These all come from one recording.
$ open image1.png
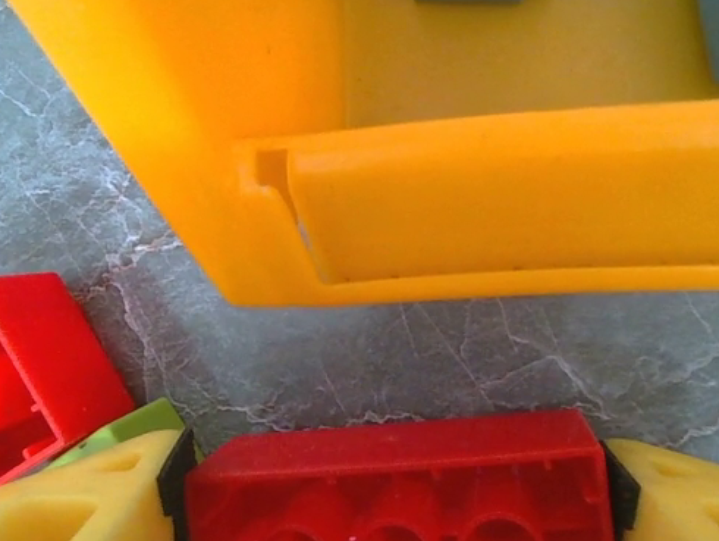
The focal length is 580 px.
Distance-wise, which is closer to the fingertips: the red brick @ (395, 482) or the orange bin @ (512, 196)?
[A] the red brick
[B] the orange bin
[A] the red brick
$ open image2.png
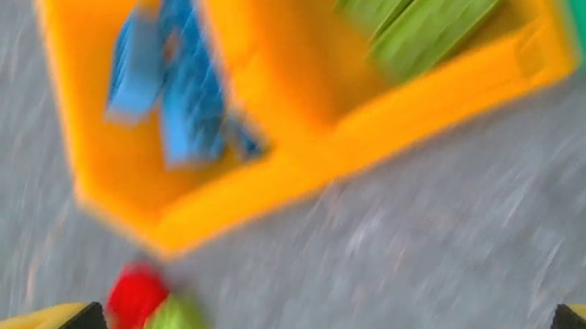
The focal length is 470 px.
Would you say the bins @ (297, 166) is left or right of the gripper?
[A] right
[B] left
[B] left
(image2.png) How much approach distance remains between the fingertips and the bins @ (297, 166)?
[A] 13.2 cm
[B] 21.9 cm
[A] 13.2 cm
